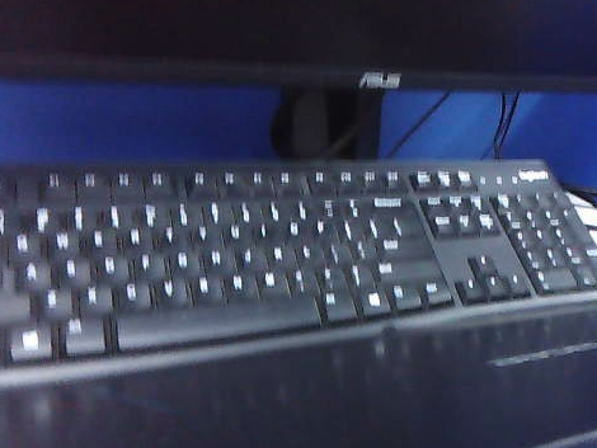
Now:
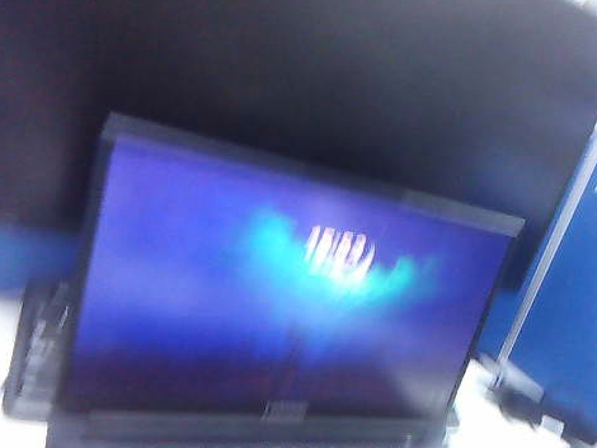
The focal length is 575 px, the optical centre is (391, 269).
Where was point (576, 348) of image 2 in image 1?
out of view
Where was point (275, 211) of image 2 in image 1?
out of view
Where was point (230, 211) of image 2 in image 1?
out of view
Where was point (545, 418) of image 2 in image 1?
out of view
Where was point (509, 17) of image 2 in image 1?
out of view
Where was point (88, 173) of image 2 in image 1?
out of view
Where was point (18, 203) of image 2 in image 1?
out of view
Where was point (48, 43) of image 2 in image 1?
out of view
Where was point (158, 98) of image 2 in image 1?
out of view
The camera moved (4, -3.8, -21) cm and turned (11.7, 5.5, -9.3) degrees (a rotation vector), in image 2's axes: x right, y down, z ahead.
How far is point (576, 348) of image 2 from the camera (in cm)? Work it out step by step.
In image 1: out of view, so can't triangulate
Depth ≈ 95.5 cm
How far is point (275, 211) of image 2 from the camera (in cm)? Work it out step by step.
In image 1: out of view, so can't triangulate
Depth ≈ 43.3 cm
